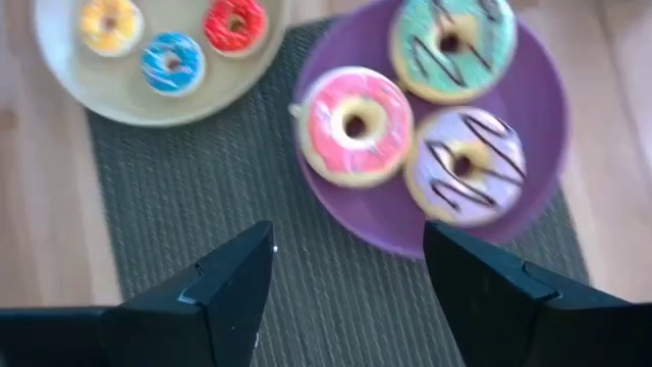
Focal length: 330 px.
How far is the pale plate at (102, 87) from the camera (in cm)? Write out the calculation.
True span ≈ 17.0 cm
Edge pixels: (46, 63), (270, 63)
Span in pixels = 270 - 46 = 224 px
Distance from the camera = focal length * true span / span in pixels = 330 * 17.0 / 224 = 25.0 cm
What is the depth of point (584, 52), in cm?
26.2
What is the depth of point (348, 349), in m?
0.252
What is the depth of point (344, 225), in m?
0.239
